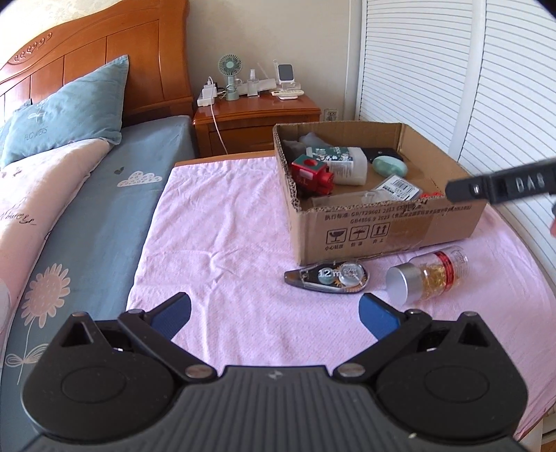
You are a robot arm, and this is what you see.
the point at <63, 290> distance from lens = 344 mm
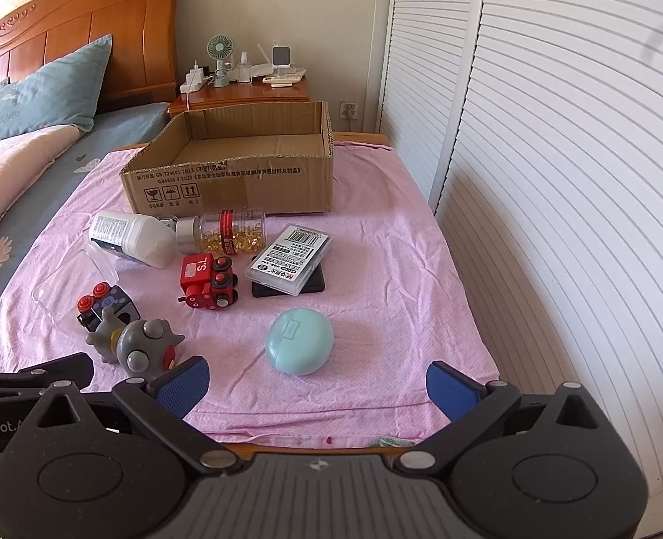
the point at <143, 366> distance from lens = 214 mm
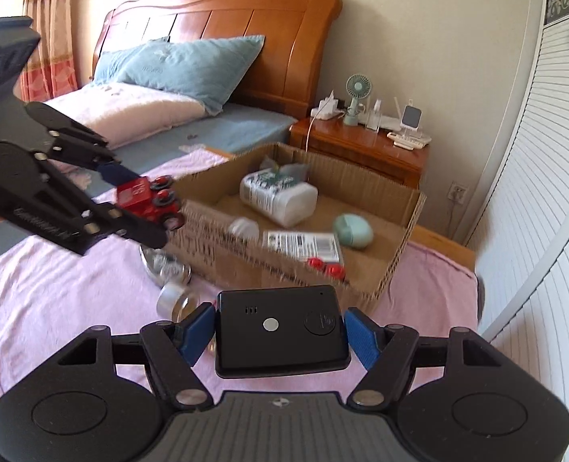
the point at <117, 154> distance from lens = 736 mm
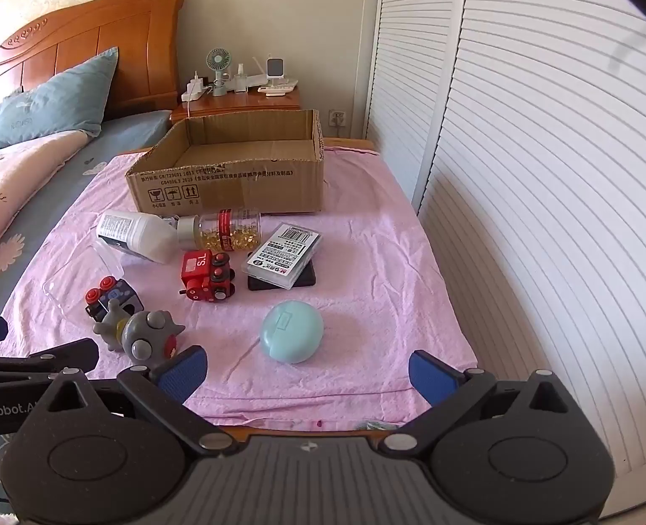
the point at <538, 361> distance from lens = 377 mm
